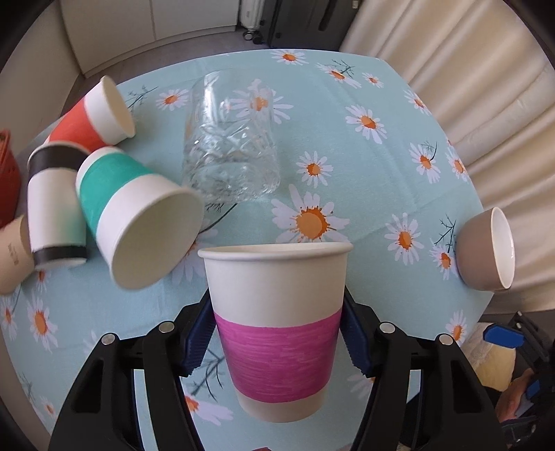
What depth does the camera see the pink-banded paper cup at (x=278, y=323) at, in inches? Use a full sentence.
The pink-banded paper cup at (x=278, y=323) appears at a camera distance of 2.8 in.
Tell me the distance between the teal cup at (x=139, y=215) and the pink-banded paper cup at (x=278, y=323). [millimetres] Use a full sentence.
distance from the teal cup at (x=139, y=215) to the pink-banded paper cup at (x=278, y=323) is roughly 76 mm
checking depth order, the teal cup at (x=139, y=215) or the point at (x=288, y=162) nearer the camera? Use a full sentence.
In the depth comparison of the teal cup at (x=139, y=215) and the point at (x=288, y=162), the closer one is the teal cup at (x=139, y=215).
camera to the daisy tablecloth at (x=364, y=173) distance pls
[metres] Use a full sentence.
The camera sees the daisy tablecloth at (x=364, y=173) at a depth of 0.201 m.
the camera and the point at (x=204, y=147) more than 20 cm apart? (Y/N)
N
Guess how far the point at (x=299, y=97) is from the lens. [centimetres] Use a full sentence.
Measured from the camera, the point at (x=299, y=97) is 21.4 cm away.
